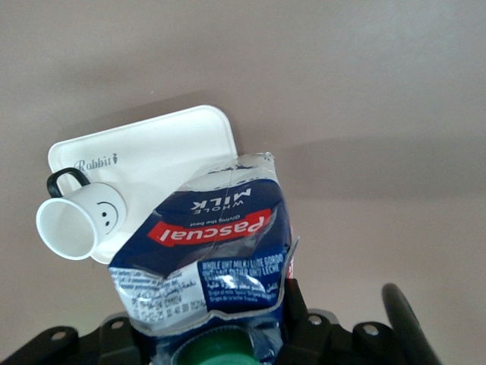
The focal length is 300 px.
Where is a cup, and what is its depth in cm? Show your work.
Position in the image: (74, 220)
Opposite edges: (58, 254), (95, 183)
Span in the image = √((95 - 58)² + (254 - 183)²) = 80 px
Actual span ≈ 11.2 cm
Depth = focal length × actual span / span in the image = 300 × 11.2 / 80 = 42.0 cm
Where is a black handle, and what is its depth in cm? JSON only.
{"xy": [55, 192], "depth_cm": 40.3}
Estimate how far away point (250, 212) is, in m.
0.141
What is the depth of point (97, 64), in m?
0.409
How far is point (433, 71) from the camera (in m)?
0.341
